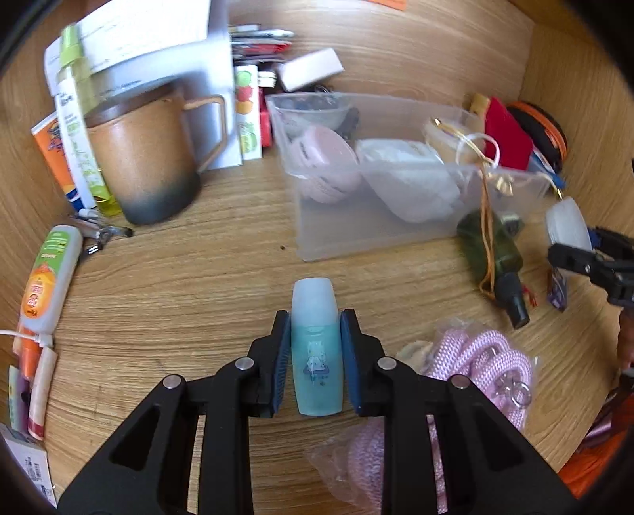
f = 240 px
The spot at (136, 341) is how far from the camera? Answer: approximately 116mm
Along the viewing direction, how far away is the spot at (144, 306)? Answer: approximately 133mm
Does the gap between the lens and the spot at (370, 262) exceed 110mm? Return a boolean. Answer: true
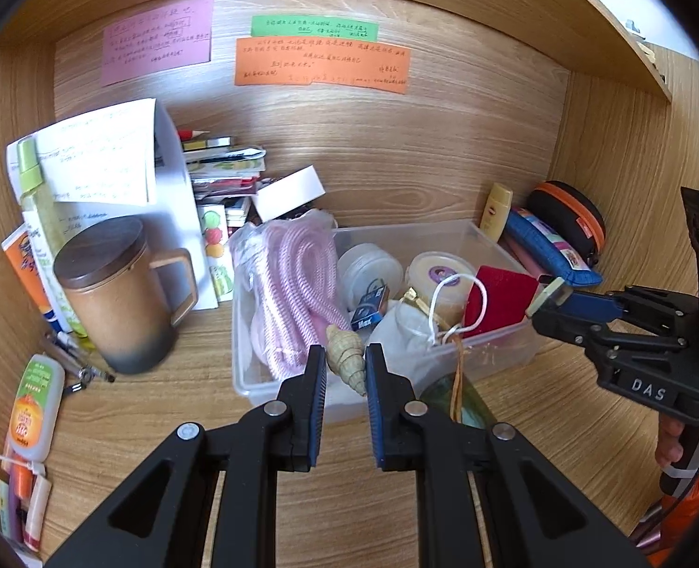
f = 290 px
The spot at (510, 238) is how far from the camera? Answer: approximately 418mm
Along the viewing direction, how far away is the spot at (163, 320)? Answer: approximately 208mm
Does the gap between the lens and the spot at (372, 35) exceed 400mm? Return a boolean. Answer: false
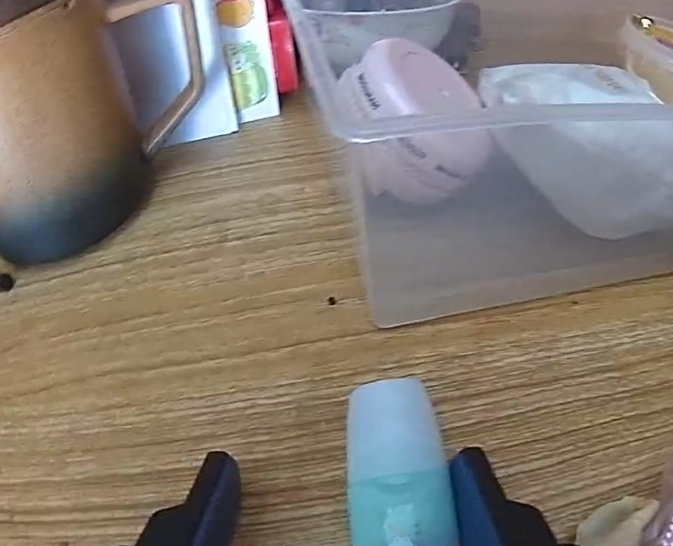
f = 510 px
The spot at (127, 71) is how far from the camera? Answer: approximately 207mm
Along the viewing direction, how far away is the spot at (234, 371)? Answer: approximately 150mm
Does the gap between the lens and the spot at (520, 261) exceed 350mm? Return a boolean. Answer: false
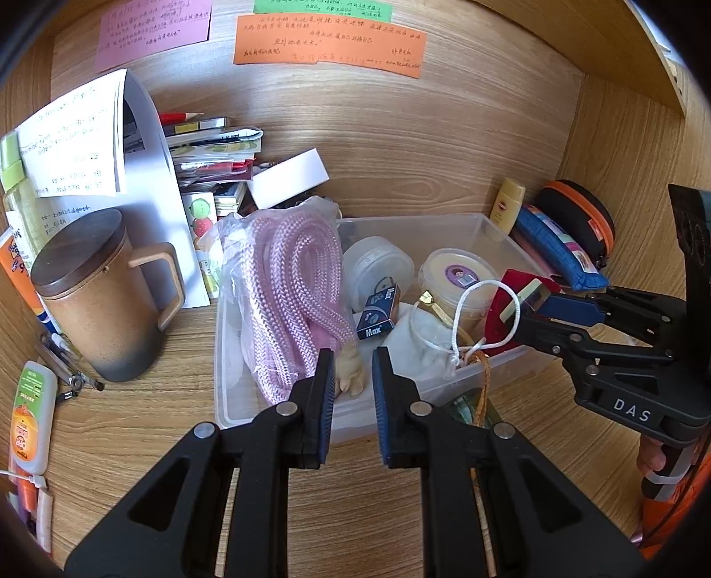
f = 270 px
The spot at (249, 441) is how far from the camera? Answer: approximately 59mm
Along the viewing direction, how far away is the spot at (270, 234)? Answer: approximately 119mm
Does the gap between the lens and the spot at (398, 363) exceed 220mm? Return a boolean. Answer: false
